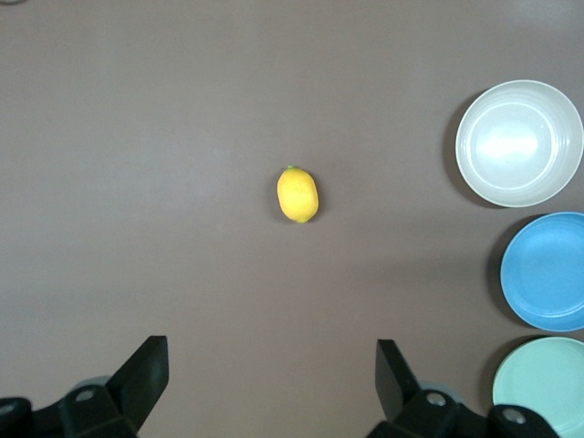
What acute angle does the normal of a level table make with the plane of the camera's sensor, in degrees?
85°

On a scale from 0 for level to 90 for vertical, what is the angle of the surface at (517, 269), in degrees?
8°

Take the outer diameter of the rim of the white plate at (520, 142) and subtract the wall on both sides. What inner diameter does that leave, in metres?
0.18 m

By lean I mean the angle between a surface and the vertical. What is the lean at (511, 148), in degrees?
89°

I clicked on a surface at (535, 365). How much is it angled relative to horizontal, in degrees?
1°

